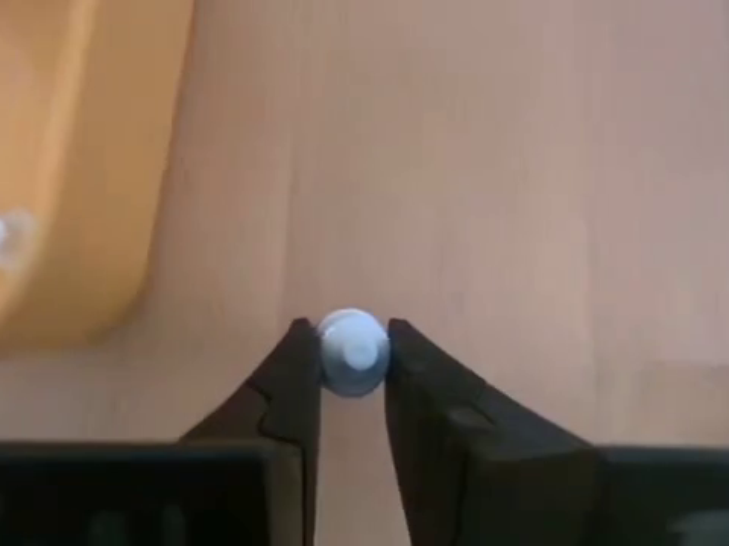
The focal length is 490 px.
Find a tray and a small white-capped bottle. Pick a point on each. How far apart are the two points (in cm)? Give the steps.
Tray: pixel (41, 197), depth ≈ 8.0 cm
Small white-capped bottle: pixel (350, 348), depth ≈ 9.3 cm
Gap across the image ≈ 5.8 cm
Depth gap = 9.3 - 8.0 = 1.3 cm
Straight-line distance = √(gap across the image² + depth gap²) = √(5.8² + 1.3²) = 5.9 cm
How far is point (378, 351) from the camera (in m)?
0.094
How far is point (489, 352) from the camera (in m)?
0.146
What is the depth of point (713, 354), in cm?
14.3
